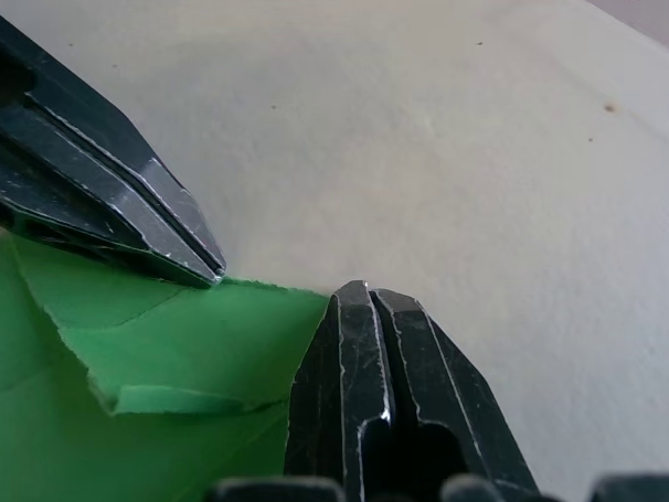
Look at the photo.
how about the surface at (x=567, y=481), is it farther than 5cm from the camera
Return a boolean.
true
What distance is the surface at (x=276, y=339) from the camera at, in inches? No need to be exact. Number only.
4
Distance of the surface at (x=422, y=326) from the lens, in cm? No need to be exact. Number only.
7
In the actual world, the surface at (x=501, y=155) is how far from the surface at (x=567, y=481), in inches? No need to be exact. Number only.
4
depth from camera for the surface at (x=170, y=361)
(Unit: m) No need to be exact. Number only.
0.09
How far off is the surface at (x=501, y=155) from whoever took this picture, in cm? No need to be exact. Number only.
13
